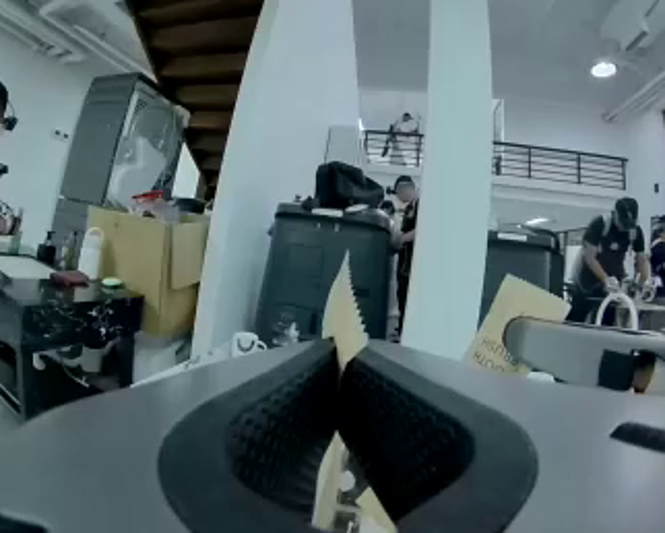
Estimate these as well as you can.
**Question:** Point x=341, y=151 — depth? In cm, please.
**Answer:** ~253.6 centimeters

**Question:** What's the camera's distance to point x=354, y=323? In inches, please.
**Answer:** ~4.4 inches

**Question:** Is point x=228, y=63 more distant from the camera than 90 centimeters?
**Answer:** yep

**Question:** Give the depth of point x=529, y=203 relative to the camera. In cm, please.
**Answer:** ~569.7 centimeters

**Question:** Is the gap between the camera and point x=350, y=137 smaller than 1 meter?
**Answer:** nope

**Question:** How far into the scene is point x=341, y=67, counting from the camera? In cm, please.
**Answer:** ~264.1 centimeters

